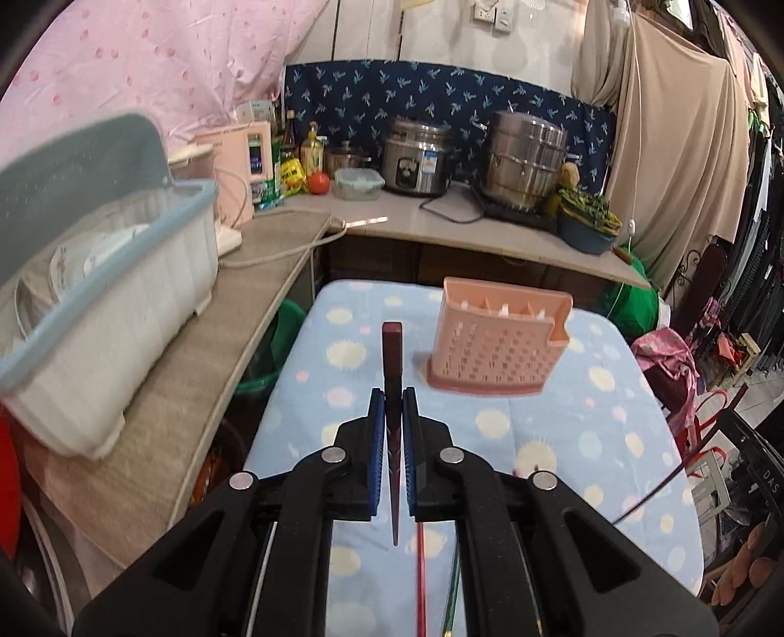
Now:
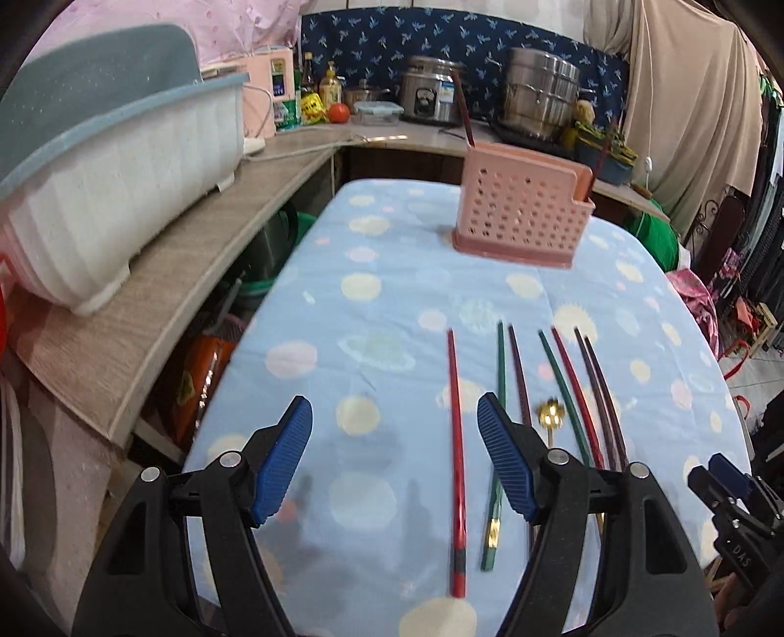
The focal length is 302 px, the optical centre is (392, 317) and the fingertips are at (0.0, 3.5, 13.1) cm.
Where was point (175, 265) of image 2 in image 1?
[168, 423]
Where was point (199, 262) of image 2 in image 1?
[191, 426]
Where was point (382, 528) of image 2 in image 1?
out of view
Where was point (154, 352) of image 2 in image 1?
[173, 522]
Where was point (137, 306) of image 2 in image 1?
[142, 466]
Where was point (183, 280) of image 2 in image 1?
[180, 447]
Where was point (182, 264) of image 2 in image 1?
[175, 424]
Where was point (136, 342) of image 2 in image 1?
[152, 508]
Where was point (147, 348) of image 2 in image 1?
[166, 518]
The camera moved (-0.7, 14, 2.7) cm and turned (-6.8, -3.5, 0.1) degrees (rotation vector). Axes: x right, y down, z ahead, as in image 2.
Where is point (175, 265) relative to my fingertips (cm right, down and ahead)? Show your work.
Match in image 1: (168, 423)
Lens distortion: too large to triangulate
Depth ≈ 25.0 cm
Right of the camera ≈ -22.5 cm
Down from the camera ≈ -5.4 cm
Offset = (right, down, depth) - fingertips = (-22.5, -5.4, 25.0) - (0.0, 3.5, 13.1) = (-22.5, -8.9, 11.9) cm
Between the fingers? no
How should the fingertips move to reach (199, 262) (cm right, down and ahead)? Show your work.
Match in image 1: (191, 426)
Lens distortion: too large to triangulate
Depth ≈ 25.3 cm
Right of the camera ≈ -19.3 cm
Down from the camera ≈ -5.5 cm
Offset = (right, down, depth) - fingertips = (-19.3, -5.5, 25.3) - (0.0, 3.5, 13.1) = (-19.3, -9.0, 12.2) cm
Between the fingers? no
